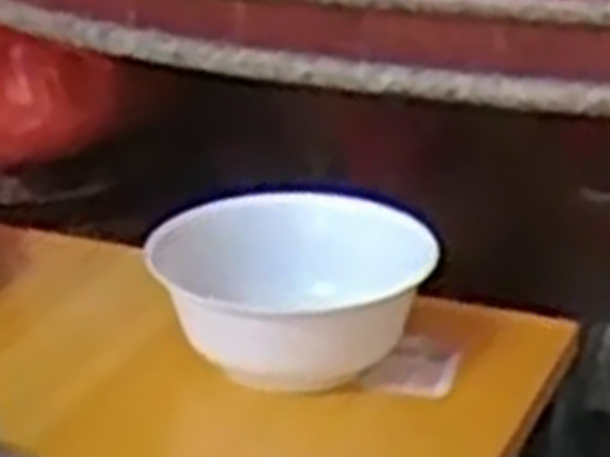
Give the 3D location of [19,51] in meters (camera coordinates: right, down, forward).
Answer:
(-0.210, -0.130, 1.222)

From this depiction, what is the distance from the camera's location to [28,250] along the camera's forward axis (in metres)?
0.790

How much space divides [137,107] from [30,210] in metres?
0.117

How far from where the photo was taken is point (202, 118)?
1.310m

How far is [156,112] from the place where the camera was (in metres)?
1.298

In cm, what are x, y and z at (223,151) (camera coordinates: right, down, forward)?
(-6.5, -6.1, 132.8)

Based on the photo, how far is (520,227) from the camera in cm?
138.7

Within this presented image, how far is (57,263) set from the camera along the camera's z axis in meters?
0.780

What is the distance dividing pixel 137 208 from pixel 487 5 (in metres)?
0.513

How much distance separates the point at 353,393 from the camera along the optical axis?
674 millimetres

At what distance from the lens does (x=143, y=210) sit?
1315mm

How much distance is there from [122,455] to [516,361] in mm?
167

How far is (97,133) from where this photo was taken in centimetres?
127.8

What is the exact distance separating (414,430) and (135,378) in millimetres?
119

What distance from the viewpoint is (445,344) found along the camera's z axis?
0.700 m

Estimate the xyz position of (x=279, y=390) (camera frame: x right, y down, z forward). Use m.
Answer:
(-0.010, 0.064, 0.662)
